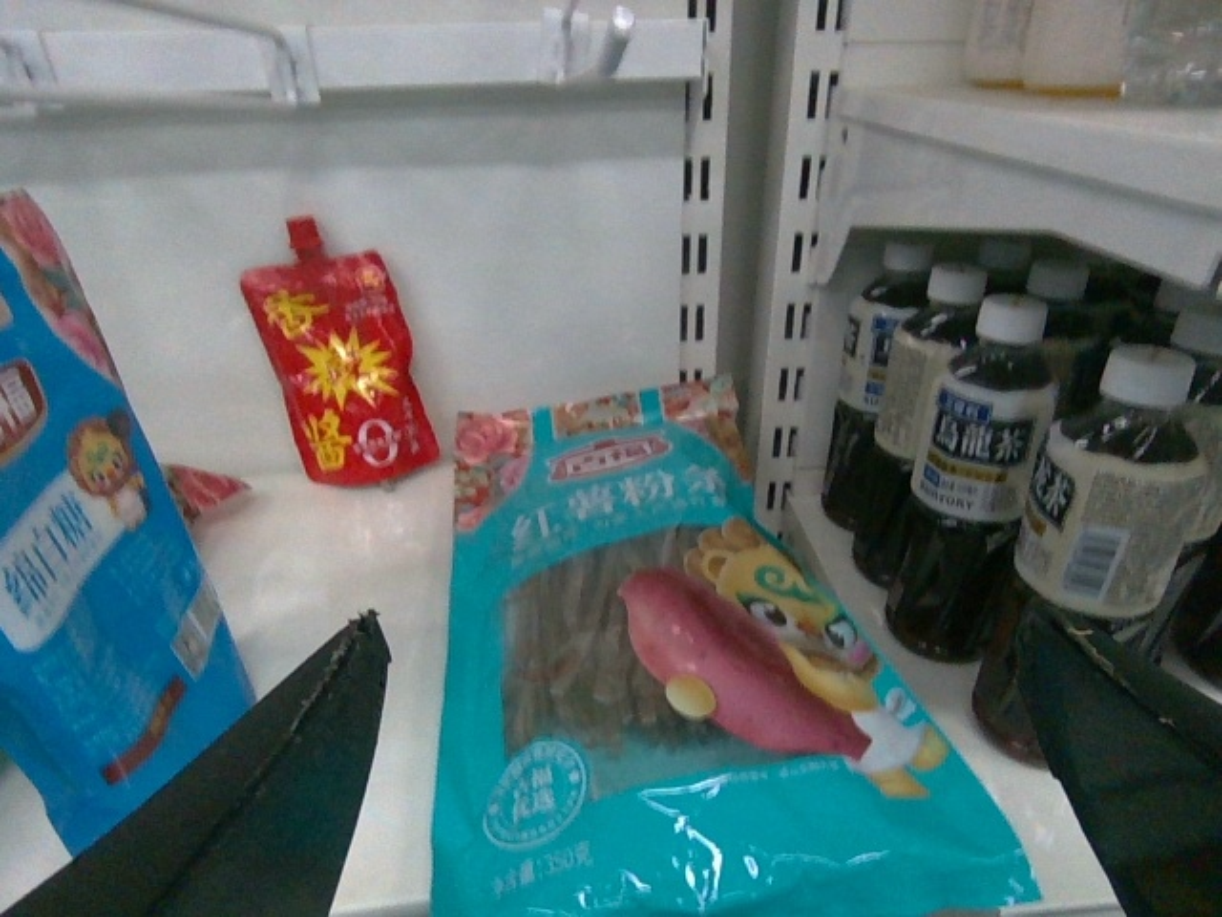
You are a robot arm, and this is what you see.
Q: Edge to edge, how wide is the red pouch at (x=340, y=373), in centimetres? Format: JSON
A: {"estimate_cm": 9.1}
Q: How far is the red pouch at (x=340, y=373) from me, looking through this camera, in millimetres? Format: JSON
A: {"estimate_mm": 502}
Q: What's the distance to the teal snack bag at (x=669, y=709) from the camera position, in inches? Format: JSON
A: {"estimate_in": 11.8}
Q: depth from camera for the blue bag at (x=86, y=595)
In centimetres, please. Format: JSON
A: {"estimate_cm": 26.6}
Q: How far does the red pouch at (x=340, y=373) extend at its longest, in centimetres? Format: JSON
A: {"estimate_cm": 17.6}
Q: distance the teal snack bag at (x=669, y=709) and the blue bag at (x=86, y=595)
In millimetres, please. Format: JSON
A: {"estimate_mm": 214}
